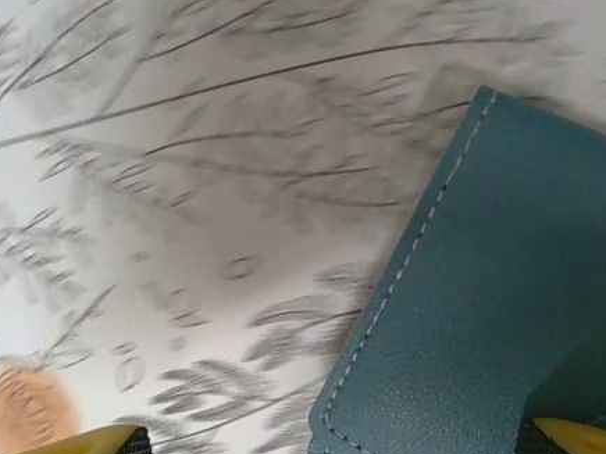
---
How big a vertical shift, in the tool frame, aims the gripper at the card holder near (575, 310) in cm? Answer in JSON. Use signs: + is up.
{"up_cm": 2.1}
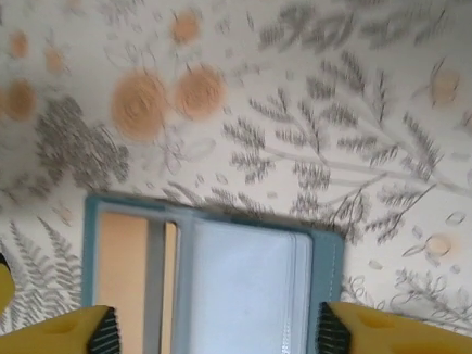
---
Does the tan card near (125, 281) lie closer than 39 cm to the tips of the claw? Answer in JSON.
{"estimate": true}
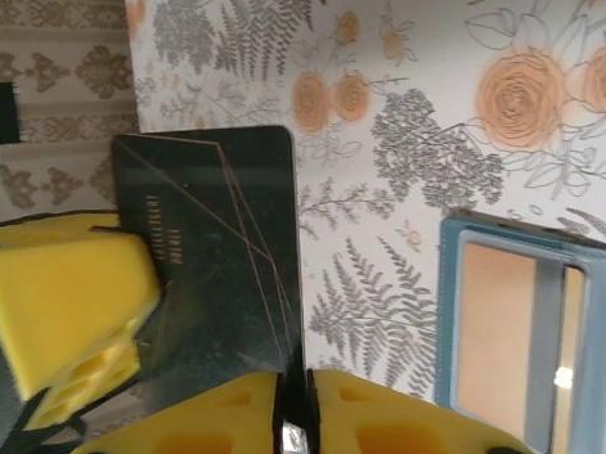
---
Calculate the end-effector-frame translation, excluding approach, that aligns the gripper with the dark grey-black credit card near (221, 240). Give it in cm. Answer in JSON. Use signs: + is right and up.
{"right_cm": -1.4, "up_cm": 2.4}
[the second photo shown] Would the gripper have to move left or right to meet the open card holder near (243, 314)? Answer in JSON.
{"estimate": "right"}
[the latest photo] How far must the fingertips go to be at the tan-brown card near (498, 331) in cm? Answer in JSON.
{"estimate_cm": 16.2}
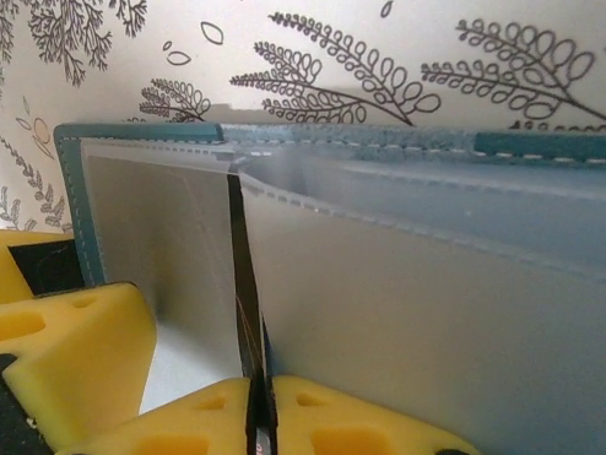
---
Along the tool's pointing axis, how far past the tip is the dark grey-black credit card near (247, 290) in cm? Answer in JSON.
{"estimate_cm": 1.0}
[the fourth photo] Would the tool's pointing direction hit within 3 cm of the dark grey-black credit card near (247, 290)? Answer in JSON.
{"estimate": true}
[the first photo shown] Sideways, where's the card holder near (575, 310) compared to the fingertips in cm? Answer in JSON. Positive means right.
{"right_cm": 4.2}
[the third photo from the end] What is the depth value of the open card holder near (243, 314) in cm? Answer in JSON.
{"estimate_cm": 21.4}
